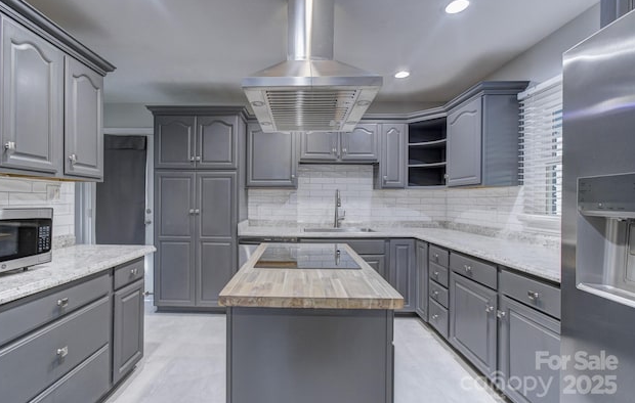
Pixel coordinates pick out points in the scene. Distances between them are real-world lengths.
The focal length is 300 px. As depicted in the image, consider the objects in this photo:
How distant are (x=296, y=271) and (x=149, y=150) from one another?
3.43 meters

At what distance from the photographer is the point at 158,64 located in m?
2.88

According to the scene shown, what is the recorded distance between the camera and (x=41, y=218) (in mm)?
1497

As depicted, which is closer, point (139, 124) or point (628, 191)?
point (628, 191)

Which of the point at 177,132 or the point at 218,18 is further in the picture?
the point at 177,132

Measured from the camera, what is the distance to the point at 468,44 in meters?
2.51

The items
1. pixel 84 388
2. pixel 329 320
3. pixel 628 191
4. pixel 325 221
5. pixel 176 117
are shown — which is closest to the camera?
pixel 628 191

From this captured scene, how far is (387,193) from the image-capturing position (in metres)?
3.91

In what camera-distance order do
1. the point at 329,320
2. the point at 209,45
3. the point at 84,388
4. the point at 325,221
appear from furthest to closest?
the point at 325,221 > the point at 209,45 > the point at 84,388 > the point at 329,320

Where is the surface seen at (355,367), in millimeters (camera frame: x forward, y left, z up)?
(1209, -155, -675)

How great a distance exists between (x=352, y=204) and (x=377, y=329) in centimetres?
275

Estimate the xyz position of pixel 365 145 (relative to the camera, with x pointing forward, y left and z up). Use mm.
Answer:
(3615, -574, 674)

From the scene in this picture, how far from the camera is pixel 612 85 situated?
3.19 ft

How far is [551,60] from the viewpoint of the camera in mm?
2334

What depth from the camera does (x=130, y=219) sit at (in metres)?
3.89

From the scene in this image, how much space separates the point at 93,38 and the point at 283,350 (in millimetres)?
2841

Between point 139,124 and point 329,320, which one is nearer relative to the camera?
point 329,320

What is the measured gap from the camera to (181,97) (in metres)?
3.79

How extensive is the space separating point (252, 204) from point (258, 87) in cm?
254

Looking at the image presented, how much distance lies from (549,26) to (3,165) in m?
3.50

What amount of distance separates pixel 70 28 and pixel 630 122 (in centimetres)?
334

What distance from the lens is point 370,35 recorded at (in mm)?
2355

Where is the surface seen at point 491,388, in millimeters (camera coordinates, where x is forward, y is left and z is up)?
(2043, -1182, -1274)
